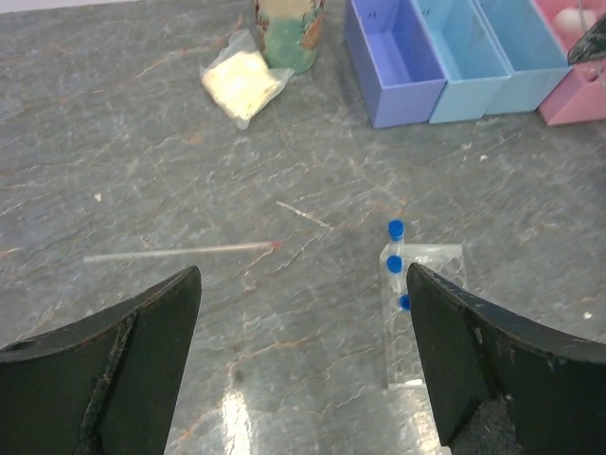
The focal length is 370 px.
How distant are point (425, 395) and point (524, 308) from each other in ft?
0.452

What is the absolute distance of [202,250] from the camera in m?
0.390

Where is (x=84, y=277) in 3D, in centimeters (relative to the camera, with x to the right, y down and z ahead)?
(-22.8, 4.9, 37.6)

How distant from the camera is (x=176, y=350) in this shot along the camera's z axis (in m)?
0.122

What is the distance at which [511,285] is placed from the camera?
384mm

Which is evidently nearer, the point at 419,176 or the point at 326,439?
the point at 326,439

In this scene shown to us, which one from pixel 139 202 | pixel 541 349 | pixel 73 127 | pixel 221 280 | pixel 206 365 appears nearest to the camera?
pixel 541 349

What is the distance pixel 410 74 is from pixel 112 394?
502 mm

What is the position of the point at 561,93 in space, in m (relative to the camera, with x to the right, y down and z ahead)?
(0.300, -0.160, 0.435)

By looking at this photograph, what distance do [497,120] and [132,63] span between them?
1.592ft

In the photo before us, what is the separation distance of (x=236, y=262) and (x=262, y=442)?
169 mm

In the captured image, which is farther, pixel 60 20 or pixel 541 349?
pixel 60 20

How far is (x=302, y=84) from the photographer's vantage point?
1.593ft

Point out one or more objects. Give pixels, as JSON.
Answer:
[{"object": "clear tube rack", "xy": [398, 336]}]

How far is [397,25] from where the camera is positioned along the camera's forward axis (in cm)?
50.0

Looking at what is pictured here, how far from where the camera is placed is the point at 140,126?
452 millimetres

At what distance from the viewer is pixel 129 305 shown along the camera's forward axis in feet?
0.337

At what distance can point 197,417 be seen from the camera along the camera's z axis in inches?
12.90
